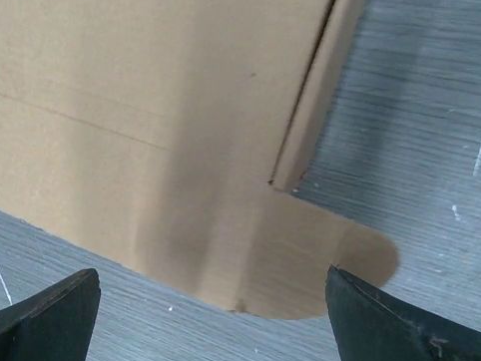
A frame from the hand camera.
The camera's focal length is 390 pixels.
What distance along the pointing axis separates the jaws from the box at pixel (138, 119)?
The along-axis distance from the fingertips to the box at pixel (138, 119) works out to 0.058 metres.
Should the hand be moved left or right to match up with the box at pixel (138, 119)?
The box at pixel (138, 119) is positioned to the gripper's left.
